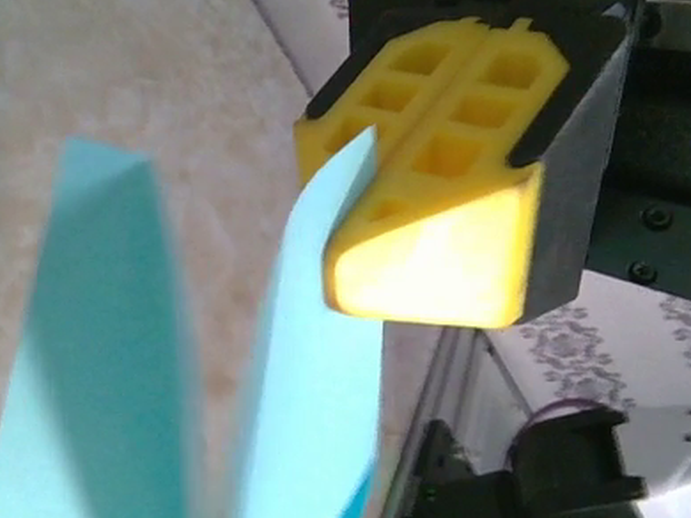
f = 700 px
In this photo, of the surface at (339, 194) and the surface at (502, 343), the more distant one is the surface at (502, 343).
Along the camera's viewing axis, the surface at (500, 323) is 5.3in out.
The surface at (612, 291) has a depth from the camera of 28.7in.
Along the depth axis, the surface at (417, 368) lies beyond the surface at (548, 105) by 19.0in.
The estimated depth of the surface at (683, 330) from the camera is 28.4in.
